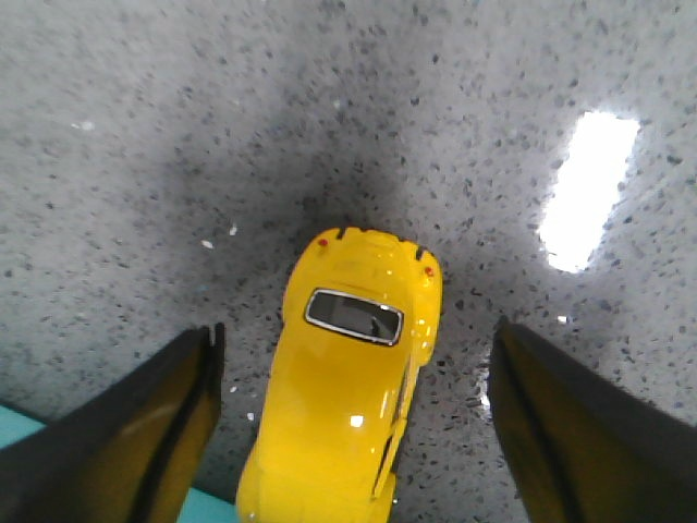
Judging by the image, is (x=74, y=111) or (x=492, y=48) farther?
(x=74, y=111)

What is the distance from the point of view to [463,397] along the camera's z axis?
17.2cm

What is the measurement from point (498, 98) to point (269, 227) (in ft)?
0.27

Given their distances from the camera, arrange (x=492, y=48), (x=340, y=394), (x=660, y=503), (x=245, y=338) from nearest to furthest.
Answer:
(x=660, y=503) → (x=340, y=394) → (x=492, y=48) → (x=245, y=338)

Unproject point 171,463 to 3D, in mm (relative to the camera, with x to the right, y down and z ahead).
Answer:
(-30, 38, 90)

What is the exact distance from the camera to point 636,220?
157 millimetres

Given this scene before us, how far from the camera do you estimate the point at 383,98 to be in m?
0.17

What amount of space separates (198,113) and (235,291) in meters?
0.06

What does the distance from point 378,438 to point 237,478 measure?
0.253ft

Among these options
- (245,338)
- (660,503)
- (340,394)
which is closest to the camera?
(660,503)

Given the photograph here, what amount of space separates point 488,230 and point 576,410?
9.1 cm

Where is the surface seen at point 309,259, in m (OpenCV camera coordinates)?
(-0.012, 0.007, 0.157)

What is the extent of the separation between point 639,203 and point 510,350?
0.08 metres

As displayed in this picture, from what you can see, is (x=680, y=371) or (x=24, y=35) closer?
(x=680, y=371)

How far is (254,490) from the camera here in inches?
6.01

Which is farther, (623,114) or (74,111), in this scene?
(74,111)

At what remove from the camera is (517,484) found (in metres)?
0.10

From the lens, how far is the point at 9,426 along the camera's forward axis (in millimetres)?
195

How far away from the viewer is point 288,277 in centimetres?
17.8

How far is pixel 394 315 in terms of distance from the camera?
142mm

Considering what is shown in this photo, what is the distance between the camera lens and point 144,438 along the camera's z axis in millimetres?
80

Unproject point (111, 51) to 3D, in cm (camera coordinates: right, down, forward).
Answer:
(-8.0, -6.3, 18.2)
